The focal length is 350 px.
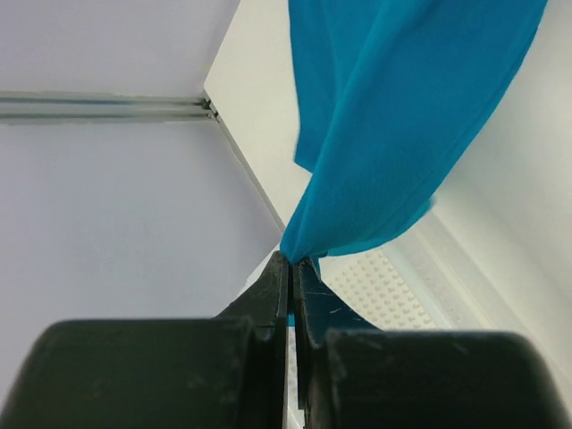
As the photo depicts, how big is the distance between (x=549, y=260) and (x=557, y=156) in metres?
0.09

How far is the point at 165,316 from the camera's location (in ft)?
1.40

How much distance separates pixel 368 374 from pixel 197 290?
1.526ft

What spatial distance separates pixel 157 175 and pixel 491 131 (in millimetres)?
445

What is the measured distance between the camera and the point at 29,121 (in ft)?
1.54

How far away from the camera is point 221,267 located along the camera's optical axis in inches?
19.89

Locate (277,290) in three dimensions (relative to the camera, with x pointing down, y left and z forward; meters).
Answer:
(0.021, 0.004, 0.097)

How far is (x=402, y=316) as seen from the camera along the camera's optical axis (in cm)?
39.8

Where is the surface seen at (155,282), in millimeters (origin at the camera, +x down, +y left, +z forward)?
(87, 173, 444)

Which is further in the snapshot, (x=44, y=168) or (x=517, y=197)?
(x=44, y=168)

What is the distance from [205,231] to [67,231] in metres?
0.18

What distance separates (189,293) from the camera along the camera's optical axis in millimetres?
459

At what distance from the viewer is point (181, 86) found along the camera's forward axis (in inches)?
23.27

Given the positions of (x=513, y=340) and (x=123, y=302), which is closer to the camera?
(x=513, y=340)

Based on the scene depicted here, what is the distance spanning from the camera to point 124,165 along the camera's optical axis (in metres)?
0.51

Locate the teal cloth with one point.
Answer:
[402,116]

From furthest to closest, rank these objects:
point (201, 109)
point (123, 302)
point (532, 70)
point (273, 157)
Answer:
point (201, 109)
point (273, 157)
point (123, 302)
point (532, 70)

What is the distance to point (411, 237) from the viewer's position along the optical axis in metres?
0.38
